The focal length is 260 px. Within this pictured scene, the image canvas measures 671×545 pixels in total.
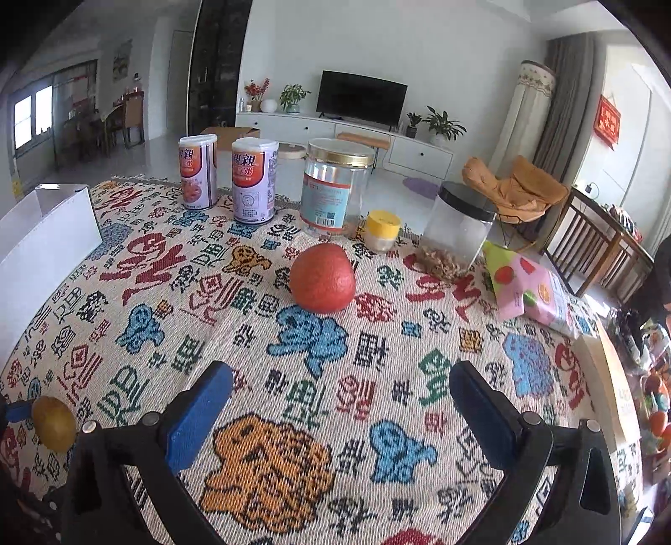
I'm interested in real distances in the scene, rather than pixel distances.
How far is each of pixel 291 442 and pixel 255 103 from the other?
10.288 feet

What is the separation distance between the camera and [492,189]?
159.0cm

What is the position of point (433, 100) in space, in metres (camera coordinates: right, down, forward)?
(0.923, -1.840, 1.916)

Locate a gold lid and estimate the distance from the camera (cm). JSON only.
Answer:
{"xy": [339, 153], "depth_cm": 27.8}

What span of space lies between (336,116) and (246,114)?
997 millimetres

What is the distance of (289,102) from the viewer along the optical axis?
2.180 metres

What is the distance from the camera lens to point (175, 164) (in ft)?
6.364

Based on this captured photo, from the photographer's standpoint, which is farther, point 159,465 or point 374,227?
point 374,227

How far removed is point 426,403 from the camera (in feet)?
0.654

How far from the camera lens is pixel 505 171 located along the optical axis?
6.183ft

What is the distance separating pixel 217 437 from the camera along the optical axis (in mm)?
150

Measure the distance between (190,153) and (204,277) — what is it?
0.203 meters

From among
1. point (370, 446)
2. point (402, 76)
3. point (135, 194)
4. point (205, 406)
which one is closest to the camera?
point (205, 406)

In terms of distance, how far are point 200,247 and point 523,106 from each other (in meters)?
2.741

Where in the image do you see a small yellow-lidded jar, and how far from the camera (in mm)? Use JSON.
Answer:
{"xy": [381, 231], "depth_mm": 329}

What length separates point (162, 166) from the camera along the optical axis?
6.182 ft

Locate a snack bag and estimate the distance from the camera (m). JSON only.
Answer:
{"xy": [528, 289], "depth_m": 0.275}

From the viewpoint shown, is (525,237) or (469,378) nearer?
(469,378)

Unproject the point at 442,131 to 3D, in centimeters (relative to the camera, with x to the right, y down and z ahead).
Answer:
(99.6, -151.5, 202.2)

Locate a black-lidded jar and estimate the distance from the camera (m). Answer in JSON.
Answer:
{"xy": [456, 228], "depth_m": 0.292}

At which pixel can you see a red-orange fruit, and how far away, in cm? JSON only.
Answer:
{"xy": [321, 277], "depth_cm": 21.6}

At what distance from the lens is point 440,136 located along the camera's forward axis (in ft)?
6.776
